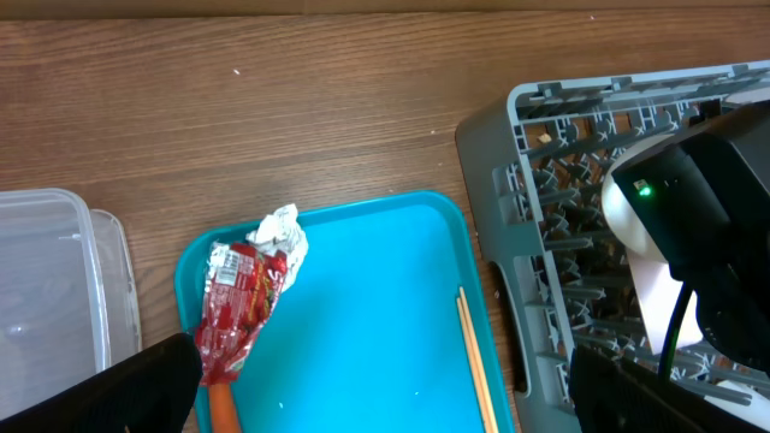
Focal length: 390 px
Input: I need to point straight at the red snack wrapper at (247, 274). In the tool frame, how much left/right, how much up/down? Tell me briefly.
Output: Go 12.8 cm to the left and 13.3 cm down.
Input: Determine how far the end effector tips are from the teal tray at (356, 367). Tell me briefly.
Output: That's about 33.5 cm.
